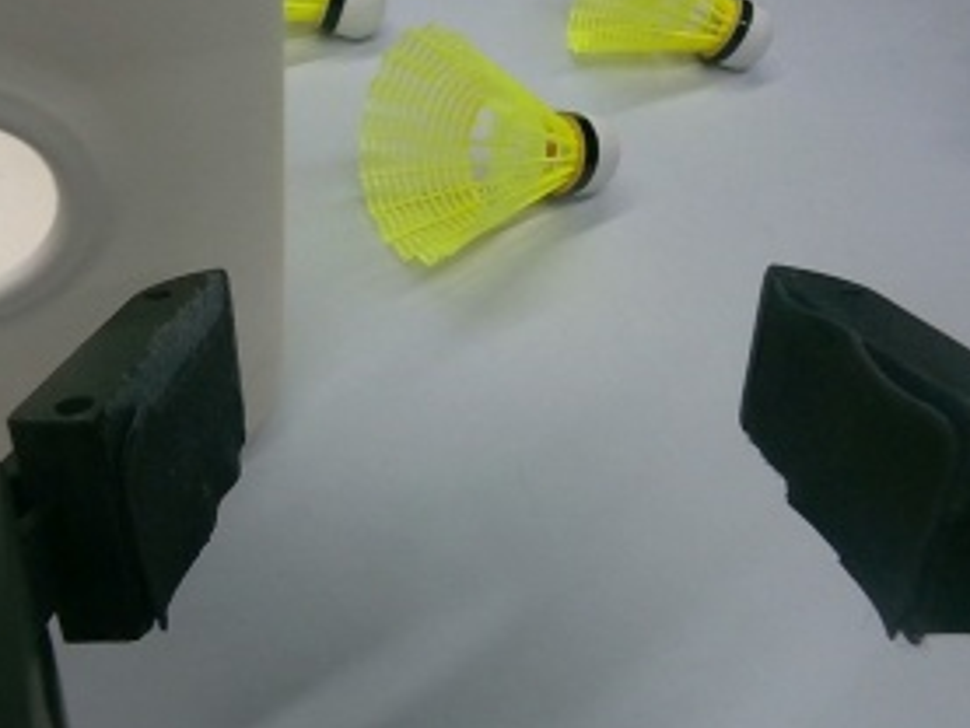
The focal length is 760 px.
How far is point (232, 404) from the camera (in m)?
0.10
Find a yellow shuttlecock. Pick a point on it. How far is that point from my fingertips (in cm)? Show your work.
Where the fingertips would meet: pixel (475, 317), depth ≈ 10.8 cm
Yellow shuttlecock: pixel (474, 152), depth ≈ 23.9 cm
Ahead = object depth - fingertip depth = 23.9 - 10.8 = 13.1 cm
Right of the fingertips ≈ 0.6 cm
Down from the fingertips ≈ -5.8 cm
Total distance = √(ahead² + right² + down²) = √(13.1² + 0.6² + (-5.8)²) = 14.3 cm
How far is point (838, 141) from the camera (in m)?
0.31
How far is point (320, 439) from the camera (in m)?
0.19
